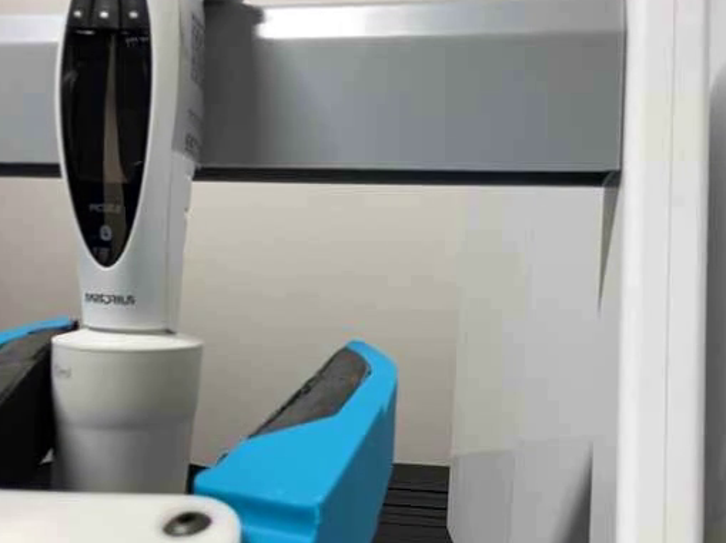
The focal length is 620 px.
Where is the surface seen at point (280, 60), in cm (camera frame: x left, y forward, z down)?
(2.2, 17.5, -5.8)

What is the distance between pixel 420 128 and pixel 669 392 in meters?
0.092

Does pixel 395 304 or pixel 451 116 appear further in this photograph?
pixel 395 304

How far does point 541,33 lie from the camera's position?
6.34 inches

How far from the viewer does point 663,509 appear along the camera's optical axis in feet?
0.472

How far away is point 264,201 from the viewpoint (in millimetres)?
792

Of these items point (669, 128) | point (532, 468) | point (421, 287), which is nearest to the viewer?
point (669, 128)

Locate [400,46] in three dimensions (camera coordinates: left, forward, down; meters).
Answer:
(-0.010, 0.168, -0.059)

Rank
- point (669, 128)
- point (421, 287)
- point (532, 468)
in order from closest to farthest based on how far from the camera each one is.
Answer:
point (669, 128), point (532, 468), point (421, 287)

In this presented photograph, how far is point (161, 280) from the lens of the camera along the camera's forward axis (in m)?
0.159

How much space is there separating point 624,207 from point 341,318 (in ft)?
2.111

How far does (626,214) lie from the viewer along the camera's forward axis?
15.4cm

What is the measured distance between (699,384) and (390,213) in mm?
626

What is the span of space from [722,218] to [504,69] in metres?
0.080

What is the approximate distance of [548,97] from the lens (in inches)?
6.36

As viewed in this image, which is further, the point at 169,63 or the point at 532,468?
the point at 532,468

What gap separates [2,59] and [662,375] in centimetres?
20.1

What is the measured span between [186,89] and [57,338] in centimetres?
6.8

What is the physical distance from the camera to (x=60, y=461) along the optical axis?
0.499 ft

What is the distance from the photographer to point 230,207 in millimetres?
800

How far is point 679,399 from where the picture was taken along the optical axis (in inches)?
5.75

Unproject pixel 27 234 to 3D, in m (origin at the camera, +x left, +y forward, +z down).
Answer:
(0.459, 0.886, -0.050)

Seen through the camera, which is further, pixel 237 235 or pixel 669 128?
pixel 237 235
